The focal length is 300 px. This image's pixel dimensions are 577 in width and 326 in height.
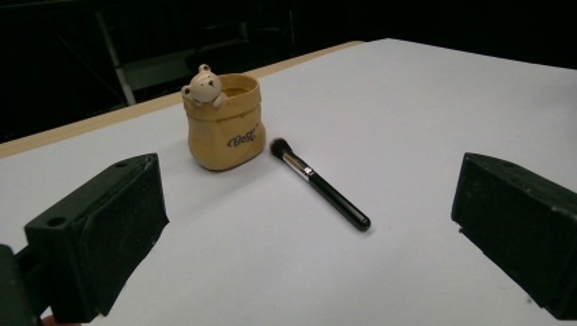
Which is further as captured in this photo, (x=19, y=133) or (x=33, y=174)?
(x=19, y=133)

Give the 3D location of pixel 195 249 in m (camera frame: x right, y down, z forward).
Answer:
(-0.071, 0.065, 0.223)

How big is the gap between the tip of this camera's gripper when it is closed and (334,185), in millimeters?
169

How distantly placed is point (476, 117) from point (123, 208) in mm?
418

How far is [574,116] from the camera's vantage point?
366 millimetres

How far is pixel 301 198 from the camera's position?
0.263 meters

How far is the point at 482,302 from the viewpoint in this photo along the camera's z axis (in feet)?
0.594

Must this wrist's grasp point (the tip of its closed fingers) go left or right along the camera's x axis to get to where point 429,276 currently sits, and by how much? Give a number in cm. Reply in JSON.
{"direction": "right", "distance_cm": 8.4}

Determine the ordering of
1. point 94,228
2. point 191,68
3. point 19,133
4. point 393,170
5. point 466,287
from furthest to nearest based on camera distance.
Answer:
point 19,133 > point 191,68 > point 393,170 > point 466,287 > point 94,228

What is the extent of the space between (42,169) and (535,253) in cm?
41.5

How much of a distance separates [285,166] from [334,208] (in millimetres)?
76

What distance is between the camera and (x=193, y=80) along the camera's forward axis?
0.251 m

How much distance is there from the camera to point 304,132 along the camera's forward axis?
0.358 m

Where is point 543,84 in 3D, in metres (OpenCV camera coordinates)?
(0.391, -0.120, 0.449)

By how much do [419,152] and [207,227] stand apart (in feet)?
0.749

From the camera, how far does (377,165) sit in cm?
30.0

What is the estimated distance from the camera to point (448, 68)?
526 mm

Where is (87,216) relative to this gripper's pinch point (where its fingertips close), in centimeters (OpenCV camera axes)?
(-5.1, 0.9, -5.1)

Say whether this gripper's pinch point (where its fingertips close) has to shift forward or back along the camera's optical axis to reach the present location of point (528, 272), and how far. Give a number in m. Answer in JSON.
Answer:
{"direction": "back", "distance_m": 0.041}

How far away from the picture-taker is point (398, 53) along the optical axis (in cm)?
60.8

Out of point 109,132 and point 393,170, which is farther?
point 109,132

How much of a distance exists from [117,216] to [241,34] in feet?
5.918

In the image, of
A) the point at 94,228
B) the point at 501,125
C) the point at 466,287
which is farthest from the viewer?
the point at 501,125

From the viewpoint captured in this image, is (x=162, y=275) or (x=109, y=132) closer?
(x=162, y=275)

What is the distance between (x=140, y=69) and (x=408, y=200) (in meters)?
1.528

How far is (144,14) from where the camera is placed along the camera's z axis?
1.330m

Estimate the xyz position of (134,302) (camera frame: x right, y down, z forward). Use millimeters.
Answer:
(-100, 90, 190)
